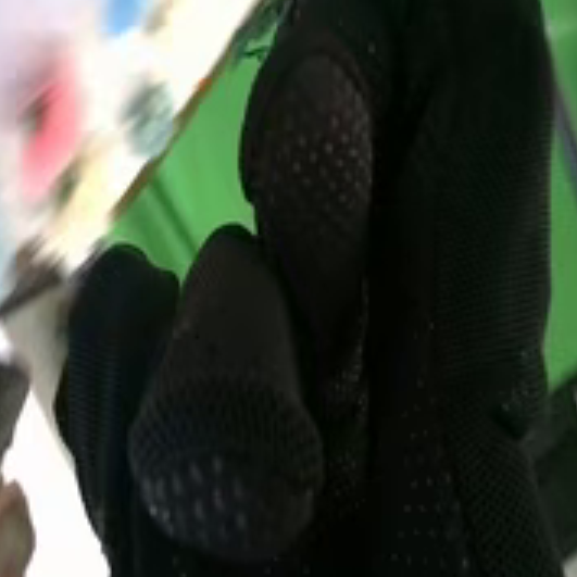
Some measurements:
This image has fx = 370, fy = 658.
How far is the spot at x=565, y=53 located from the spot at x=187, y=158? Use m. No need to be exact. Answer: 1.3
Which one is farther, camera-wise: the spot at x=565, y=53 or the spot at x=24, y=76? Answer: spot at x=565, y=53
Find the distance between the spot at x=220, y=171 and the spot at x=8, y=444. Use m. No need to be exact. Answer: 1.6
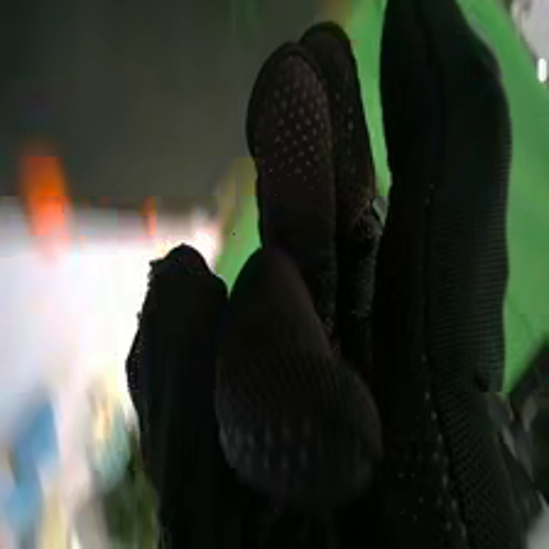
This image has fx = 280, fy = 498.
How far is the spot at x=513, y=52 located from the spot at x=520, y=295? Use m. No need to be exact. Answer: 0.6
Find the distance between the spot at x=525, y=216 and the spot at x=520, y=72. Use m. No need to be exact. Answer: 0.3
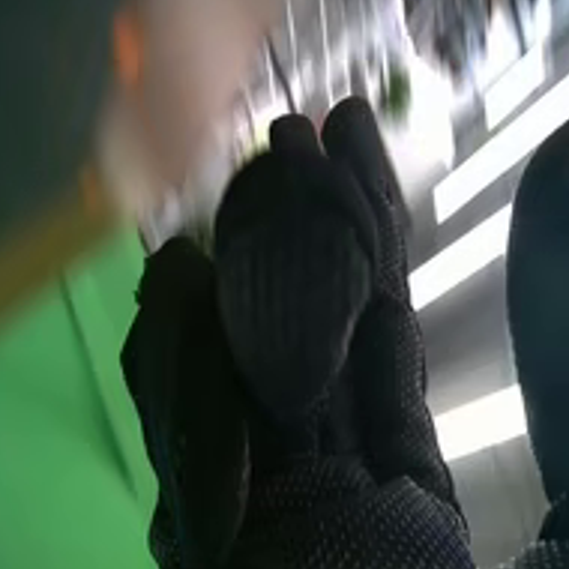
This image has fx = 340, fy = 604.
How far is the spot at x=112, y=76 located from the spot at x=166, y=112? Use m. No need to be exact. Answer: 0.1
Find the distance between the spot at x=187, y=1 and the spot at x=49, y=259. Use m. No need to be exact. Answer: 0.2
